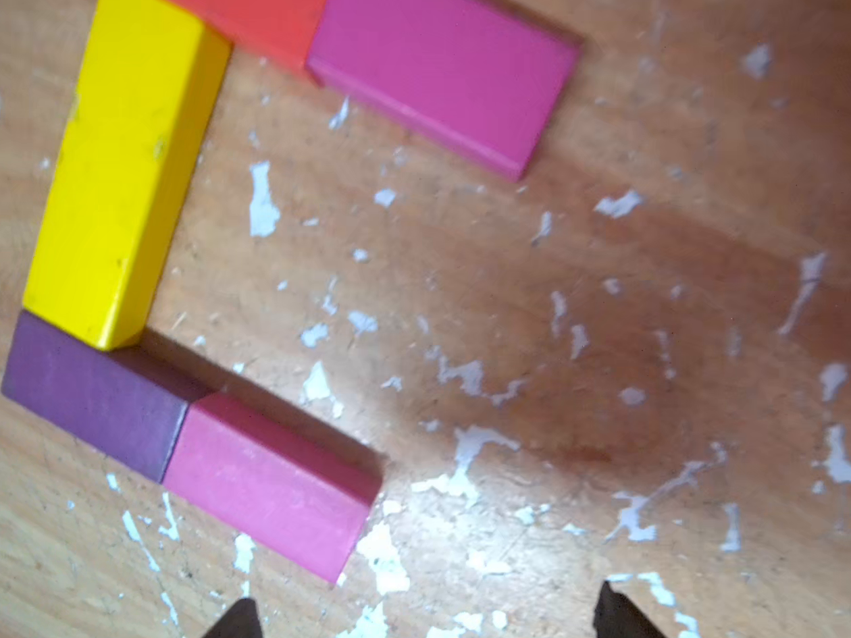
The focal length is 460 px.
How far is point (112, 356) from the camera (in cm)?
13.9
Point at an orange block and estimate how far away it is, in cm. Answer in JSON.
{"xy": [261, 5], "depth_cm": 11.6}
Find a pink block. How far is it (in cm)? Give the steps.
Location: (414, 46)
Opposite edges: (326, 7), (549, 115)
Apparent size = sqrt((549 - 326)^2 + (115 - 7)^2) = 248 px
Physical size: about 6.2 cm
Depth = focal length * physical size / apparent size = 460 * 6.2 / 248 = 11.5 cm
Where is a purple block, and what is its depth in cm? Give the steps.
Location: (117, 398)
Opposite edges: (12, 338), (178, 433)
Apparent size = sqrt((178 - 12)^2 + (433 - 338)^2) = 191 px
Physical size: about 6.1 cm
Depth = focal length * physical size / apparent size = 460 * 6.1 / 191 = 14.7 cm
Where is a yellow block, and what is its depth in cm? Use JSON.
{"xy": [153, 69], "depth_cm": 12.4}
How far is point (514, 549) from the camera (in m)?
0.146
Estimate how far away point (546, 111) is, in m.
0.110
